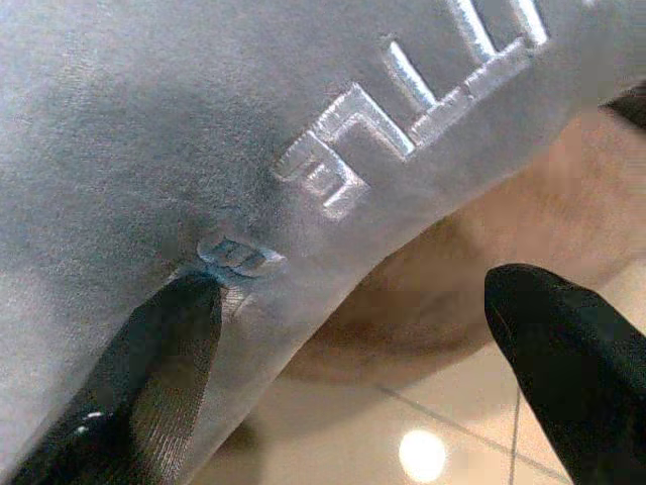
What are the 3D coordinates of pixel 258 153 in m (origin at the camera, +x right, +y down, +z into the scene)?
(-0.013, -0.018, 0.086)

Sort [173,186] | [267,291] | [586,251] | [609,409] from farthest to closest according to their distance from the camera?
[586,251]
[267,291]
[173,186]
[609,409]

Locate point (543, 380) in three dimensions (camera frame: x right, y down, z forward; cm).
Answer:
(4.4, 2.8, 8.0)

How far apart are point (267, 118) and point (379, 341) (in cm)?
30.5

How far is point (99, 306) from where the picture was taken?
0.09 meters

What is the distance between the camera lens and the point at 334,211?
9.9 cm

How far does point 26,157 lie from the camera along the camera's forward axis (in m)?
0.08

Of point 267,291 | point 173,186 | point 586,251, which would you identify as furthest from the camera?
point 586,251

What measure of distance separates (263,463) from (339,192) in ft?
1.68

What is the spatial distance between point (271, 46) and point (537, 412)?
91 millimetres

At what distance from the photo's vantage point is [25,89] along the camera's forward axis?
7.2 cm

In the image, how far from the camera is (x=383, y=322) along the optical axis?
1.055ft

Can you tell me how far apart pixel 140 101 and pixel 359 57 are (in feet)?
0.14

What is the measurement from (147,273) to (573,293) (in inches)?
3.48

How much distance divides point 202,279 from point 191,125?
3.3 centimetres

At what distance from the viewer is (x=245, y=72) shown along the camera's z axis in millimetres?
80

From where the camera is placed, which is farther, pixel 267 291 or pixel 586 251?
pixel 586 251

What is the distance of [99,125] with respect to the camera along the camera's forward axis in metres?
0.08

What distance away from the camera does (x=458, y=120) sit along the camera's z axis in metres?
0.09

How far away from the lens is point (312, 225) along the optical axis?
100 millimetres

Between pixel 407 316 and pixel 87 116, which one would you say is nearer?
pixel 87 116

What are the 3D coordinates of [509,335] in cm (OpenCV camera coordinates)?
(4.3, 2.3, 9.2)
